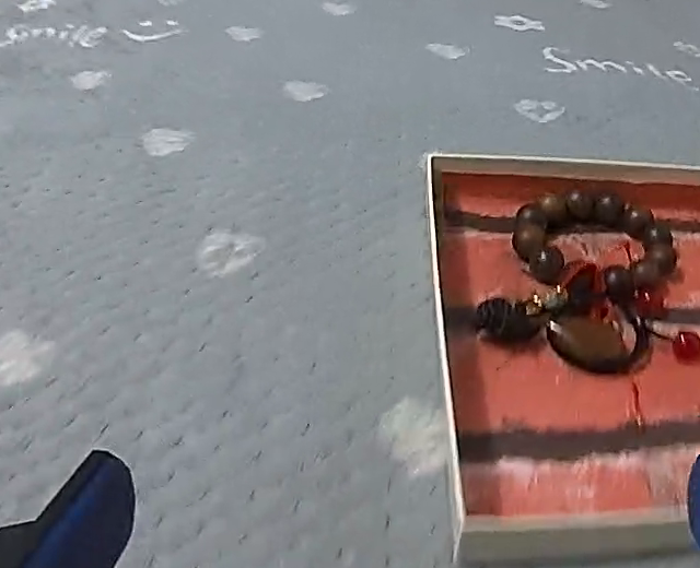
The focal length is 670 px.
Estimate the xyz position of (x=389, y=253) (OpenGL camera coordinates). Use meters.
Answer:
(0.022, 0.017, -0.377)

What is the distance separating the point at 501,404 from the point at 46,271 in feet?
0.84

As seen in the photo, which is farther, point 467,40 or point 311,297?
point 467,40

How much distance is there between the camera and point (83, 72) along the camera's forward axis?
0.57 meters

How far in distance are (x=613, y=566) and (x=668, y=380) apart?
0.11 m

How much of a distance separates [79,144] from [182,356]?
0.784 feet

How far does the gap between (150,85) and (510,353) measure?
0.39 m

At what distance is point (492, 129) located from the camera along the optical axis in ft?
1.60

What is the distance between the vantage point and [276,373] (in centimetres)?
30.9

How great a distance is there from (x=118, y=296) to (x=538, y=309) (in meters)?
0.22

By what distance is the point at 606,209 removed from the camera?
1.260 feet

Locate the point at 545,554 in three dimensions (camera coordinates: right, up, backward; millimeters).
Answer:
(70, -100, -228)

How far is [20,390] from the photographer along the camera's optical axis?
296 mm

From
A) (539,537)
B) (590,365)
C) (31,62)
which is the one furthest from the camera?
(31,62)

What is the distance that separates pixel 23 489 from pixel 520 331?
0.779ft

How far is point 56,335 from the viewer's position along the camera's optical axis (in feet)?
1.06

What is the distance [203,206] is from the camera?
0.41 meters

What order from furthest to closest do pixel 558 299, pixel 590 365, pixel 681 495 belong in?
pixel 558 299 > pixel 590 365 > pixel 681 495

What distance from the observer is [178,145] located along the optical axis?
46.5 centimetres

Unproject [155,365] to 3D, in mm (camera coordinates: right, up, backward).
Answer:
(-93, -39, -312)

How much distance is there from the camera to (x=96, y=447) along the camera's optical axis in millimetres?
275

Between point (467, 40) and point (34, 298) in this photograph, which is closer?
point (34, 298)

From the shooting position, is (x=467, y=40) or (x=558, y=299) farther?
(x=467, y=40)
